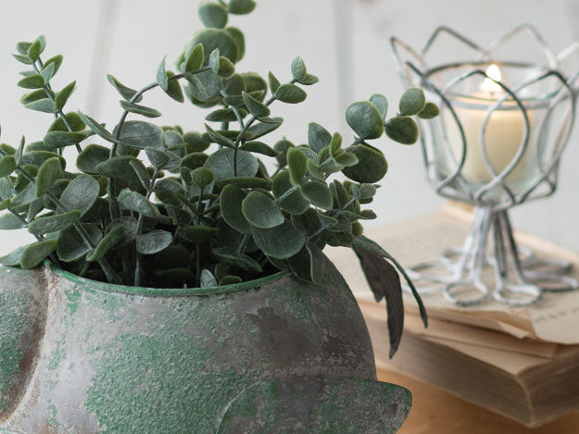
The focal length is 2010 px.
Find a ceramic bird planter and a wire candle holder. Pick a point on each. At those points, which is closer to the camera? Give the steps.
Ceramic bird planter: at (179, 316), depth ≈ 92.5 cm
Wire candle holder: at (496, 155), depth ≈ 112.6 cm
Comparison: 92.5 < 112.6
Closer: ceramic bird planter
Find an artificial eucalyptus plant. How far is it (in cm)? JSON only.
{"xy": [195, 175], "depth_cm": 94.5}
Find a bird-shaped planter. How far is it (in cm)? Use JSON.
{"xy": [166, 409], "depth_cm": 91.8}
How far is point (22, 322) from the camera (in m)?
0.94
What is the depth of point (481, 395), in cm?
106.7
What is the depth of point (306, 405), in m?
0.93
